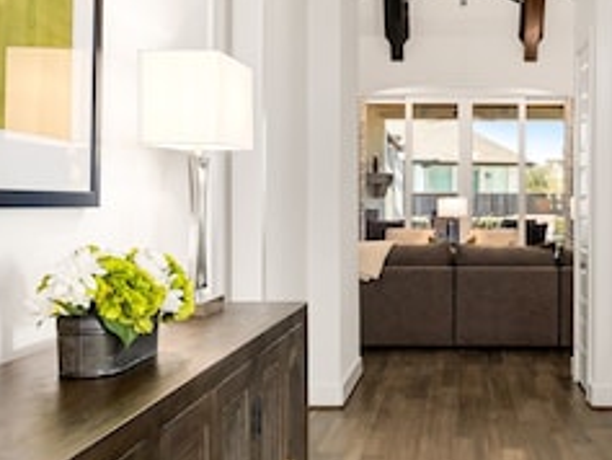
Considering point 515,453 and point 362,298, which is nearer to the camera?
point 515,453

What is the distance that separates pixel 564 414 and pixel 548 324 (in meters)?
2.19

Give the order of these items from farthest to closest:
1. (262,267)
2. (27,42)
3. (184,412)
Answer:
(262,267) > (27,42) > (184,412)

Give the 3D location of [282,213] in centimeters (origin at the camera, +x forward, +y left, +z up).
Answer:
(522, 10, 9)

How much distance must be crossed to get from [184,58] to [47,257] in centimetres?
73

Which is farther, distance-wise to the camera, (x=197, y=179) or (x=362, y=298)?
(x=362, y=298)

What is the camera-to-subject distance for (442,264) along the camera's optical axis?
783 centimetres

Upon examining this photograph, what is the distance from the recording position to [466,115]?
12.9m

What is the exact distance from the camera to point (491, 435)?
5172 millimetres

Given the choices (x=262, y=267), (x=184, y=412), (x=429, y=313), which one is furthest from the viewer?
(x=429, y=313)

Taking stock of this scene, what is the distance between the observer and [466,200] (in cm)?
1280

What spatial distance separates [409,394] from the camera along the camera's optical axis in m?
6.27

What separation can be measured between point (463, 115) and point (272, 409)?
10699 millimetres

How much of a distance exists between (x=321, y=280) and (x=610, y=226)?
1728mm

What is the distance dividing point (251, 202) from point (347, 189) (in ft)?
5.98

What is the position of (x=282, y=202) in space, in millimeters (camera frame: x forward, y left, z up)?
(5201, 105, 138)

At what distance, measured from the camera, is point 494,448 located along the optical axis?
4.91 meters

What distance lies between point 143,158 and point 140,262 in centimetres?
98

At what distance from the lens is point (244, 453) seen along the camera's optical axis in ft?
7.33

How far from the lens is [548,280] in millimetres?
7658

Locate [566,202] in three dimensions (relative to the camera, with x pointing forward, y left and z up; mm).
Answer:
(12450, -3256, 338)

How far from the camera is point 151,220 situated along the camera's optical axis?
10.1 feet

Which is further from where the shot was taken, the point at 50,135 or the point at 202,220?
the point at 202,220
